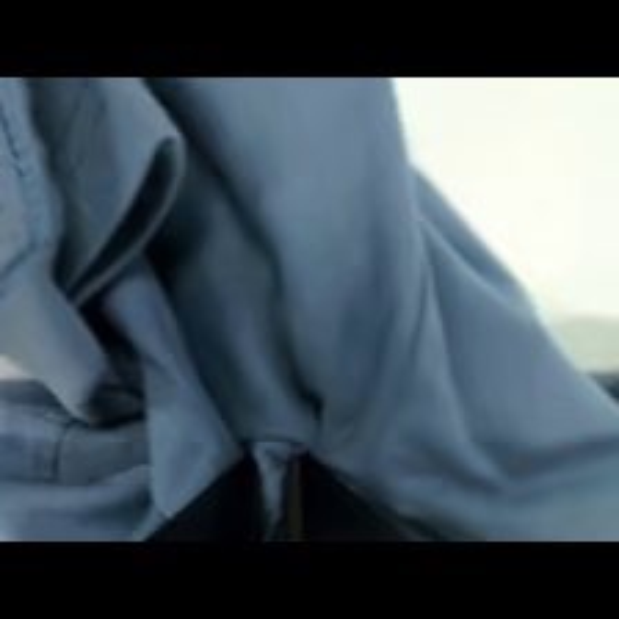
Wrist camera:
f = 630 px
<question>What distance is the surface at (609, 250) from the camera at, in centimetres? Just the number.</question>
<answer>18.0</answer>
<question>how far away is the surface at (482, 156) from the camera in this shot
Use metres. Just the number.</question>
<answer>0.177</answer>
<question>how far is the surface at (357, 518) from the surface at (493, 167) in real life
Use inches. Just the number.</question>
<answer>4.1</answer>
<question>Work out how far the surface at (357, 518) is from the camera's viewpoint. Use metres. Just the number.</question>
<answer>0.140</answer>
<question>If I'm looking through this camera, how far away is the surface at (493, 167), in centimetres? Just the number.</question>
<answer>17.7</answer>
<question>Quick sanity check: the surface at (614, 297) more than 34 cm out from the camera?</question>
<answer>no</answer>
